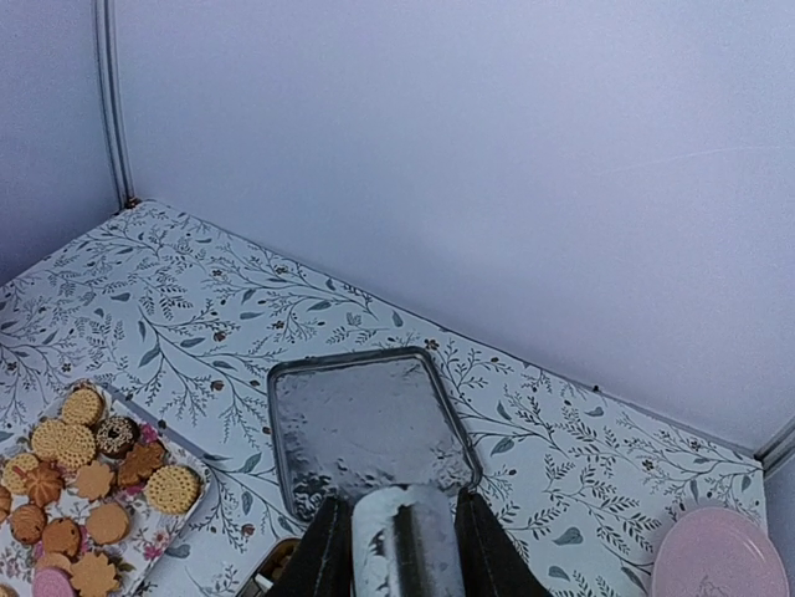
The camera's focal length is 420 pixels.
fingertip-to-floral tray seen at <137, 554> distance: 0.322 meters.
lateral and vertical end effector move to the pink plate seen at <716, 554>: 0.332 meters right / 0.285 meters down.
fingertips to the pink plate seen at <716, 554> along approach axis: 0.092 meters.
